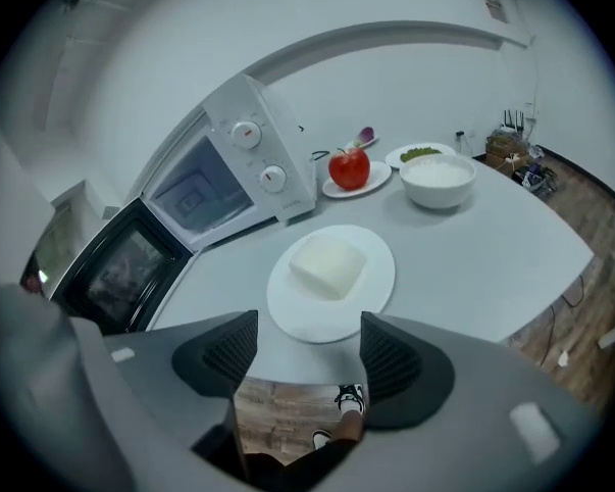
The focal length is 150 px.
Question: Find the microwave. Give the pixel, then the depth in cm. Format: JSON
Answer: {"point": [244, 152], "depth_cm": 20.8}

